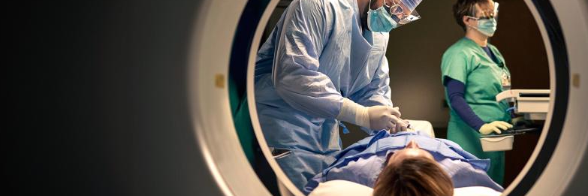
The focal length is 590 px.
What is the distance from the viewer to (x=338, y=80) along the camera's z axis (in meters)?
1.90

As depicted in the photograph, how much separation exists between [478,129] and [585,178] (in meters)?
1.95

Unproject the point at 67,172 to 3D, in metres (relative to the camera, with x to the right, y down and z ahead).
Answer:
(-0.21, 0.07, 0.52)

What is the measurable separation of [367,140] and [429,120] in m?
2.67

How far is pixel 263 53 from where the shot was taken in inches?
72.4

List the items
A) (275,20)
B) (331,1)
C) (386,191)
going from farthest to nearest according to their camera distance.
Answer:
(275,20), (331,1), (386,191)

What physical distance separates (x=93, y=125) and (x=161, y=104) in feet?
0.21

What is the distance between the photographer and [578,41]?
624mm

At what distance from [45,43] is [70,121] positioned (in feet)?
0.24

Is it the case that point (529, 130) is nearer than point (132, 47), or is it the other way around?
point (132, 47)

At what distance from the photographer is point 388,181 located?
1.51 m

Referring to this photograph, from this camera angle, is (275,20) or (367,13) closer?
(367,13)

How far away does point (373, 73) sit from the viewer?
6.78ft

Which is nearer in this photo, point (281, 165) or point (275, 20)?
point (281, 165)

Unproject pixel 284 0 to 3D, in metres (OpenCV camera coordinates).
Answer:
(-0.06, -0.61, 3.65)

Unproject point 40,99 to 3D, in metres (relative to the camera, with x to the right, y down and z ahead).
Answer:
(-0.23, 0.00, 0.51)

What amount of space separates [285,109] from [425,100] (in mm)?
2999

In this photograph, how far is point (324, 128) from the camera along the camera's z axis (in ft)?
6.00

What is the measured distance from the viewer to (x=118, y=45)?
1.70 feet

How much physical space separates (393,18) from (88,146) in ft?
4.97

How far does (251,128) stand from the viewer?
998 mm

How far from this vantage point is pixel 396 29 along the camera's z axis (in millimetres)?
4449

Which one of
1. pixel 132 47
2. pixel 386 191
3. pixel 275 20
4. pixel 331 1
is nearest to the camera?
pixel 132 47
